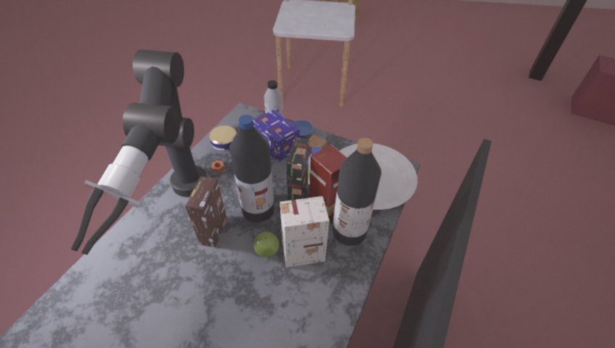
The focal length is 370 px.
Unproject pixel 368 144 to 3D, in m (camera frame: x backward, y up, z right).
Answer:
(-0.722, 0.057, 0.120)

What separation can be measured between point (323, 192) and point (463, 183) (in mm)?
449

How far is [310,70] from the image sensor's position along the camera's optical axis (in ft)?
8.395

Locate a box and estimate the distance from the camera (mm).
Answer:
(207, 211), 823 mm

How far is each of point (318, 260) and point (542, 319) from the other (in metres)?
1.088

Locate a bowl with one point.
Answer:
(303, 127)

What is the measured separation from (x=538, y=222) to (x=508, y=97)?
997 mm

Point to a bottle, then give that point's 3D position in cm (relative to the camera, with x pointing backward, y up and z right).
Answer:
[356, 194], at (-77.7, -4.3, 10.3)

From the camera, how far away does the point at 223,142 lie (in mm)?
1121

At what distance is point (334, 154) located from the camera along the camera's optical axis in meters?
0.865

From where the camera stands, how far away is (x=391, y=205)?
38.91 inches

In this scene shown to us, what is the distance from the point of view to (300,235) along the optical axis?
2.594 feet

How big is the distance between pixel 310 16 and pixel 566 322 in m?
1.893

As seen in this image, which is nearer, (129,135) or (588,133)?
(129,135)

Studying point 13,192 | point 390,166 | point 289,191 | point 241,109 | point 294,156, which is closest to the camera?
point 294,156

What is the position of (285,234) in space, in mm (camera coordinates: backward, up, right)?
(-778, -127, -47)

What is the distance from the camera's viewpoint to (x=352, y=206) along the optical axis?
31.84 inches

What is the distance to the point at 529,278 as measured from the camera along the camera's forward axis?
5.050ft

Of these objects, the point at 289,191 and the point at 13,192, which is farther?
the point at 13,192

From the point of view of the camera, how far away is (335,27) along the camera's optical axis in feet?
6.611
